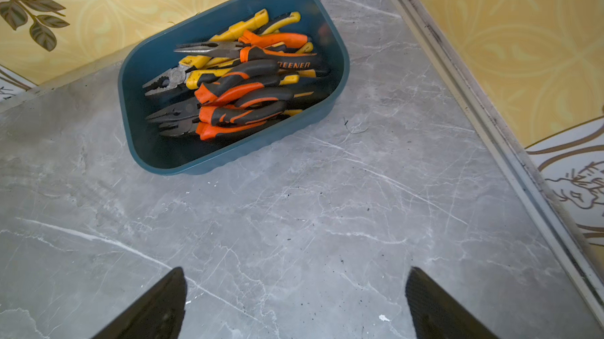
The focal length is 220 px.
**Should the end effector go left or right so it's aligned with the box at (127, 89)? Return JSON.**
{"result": "left"}

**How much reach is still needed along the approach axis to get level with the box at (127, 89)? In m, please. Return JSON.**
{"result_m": 0.197}

